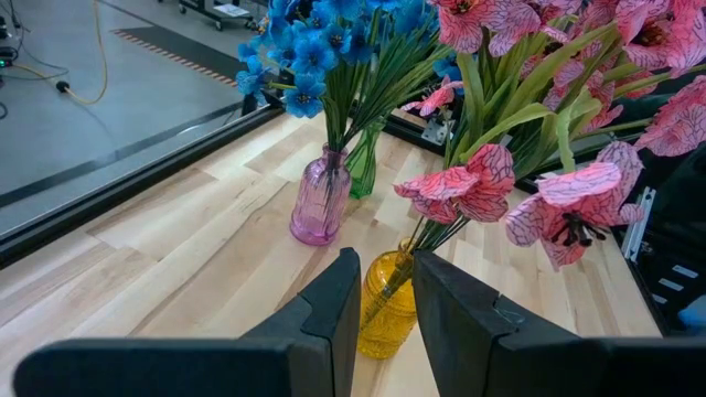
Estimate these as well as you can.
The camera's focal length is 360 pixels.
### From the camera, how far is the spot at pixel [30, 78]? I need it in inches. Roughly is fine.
approximately 82 in

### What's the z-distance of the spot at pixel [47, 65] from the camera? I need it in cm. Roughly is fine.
approximately 225 cm

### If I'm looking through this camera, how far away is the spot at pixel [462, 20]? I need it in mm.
approximately 142 mm

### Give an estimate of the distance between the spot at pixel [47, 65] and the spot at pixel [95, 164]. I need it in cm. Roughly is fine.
approximately 113 cm

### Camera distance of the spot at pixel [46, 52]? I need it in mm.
approximately 2371 mm

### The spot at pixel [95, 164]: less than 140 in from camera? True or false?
true

